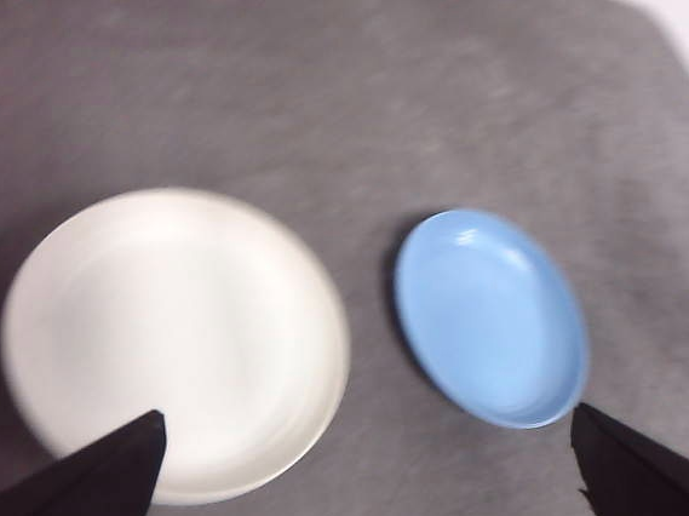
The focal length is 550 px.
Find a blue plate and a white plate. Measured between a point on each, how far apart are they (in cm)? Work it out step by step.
Blue plate: at (492, 322), depth ≈ 49.2 cm
White plate: at (174, 302), depth ≈ 36.9 cm
Offset in the image plane ≈ 24.1 cm
Depth offset = 49.2 - 36.9 = 12.3 cm
Distance = √(offset in the image plane² + depth offset²) = √(24.1² + 12.3²) = 27.1 cm
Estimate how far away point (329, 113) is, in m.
0.508
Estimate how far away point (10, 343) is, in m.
0.289
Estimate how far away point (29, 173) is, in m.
0.358
